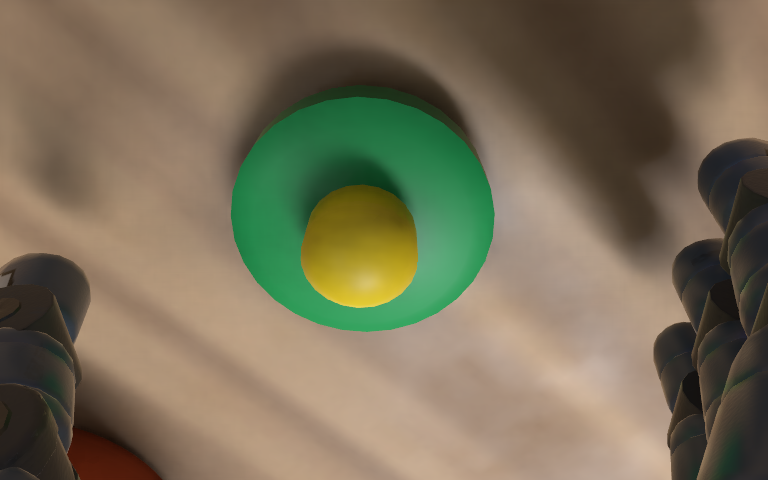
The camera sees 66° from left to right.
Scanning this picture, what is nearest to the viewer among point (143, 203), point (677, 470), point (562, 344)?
point (677, 470)

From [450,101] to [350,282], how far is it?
0.167ft

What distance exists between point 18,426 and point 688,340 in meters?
0.13

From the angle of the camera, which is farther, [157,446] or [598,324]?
[157,446]

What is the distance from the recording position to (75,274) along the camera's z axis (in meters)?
0.13

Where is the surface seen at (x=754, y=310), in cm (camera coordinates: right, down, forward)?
(5.0, 1.0, 8.0)

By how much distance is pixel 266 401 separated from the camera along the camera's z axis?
18.9 centimetres

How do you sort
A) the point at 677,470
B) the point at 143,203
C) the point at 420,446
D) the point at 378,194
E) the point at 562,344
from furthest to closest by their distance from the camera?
the point at 420,446 → the point at 562,344 → the point at 143,203 → the point at 378,194 → the point at 677,470

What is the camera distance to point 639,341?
17.4 centimetres

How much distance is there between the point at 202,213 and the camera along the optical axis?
15.6 cm

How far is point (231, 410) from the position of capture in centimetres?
19.1

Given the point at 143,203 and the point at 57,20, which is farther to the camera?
the point at 143,203

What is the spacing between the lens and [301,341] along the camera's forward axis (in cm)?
17.6

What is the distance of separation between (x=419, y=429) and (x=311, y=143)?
0.357 feet

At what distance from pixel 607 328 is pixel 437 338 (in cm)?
5.0

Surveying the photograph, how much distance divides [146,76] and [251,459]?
13.0cm

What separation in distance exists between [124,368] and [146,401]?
0.01 metres

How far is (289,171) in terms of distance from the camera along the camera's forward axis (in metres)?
0.13

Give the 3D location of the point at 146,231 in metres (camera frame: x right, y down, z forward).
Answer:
(-0.064, -0.002, 0.159)

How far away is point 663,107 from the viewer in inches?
5.52

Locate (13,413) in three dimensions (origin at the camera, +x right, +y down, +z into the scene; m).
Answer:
(-0.054, 0.025, 0.086)

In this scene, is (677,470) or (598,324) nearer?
(677,470)

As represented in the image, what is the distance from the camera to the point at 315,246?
0.411 feet
